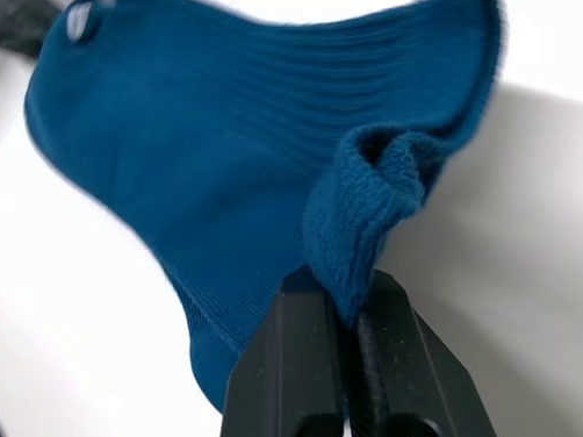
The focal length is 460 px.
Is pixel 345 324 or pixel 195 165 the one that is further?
pixel 195 165

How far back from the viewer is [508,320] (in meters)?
0.095

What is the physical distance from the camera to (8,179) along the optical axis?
0.200 metres

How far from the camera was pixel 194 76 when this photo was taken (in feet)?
0.529

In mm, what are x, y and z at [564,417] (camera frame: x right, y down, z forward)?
(53, 39, 86)

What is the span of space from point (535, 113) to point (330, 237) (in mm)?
66

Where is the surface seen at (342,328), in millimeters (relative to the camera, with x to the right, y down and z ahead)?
(8, 18, 72)

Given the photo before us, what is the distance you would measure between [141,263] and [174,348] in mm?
33

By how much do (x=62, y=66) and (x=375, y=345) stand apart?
0.184m

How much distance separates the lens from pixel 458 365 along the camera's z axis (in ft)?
0.214

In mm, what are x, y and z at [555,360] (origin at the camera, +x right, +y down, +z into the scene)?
(53, 29, 90)

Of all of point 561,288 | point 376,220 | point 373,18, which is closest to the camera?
point 376,220

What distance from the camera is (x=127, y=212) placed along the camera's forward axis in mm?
155

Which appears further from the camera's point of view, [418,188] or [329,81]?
[329,81]

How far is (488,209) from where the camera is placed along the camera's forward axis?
0.103 meters

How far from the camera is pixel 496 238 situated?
0.331 ft

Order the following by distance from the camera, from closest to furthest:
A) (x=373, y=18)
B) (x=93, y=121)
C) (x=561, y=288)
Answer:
(x=561, y=288) < (x=373, y=18) < (x=93, y=121)

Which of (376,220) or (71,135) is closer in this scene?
(376,220)

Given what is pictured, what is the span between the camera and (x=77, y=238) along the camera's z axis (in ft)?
0.543

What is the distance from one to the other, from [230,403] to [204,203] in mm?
83

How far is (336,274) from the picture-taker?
0.073 meters

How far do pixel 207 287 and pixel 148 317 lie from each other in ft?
0.077

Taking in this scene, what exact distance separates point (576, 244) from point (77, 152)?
167 mm
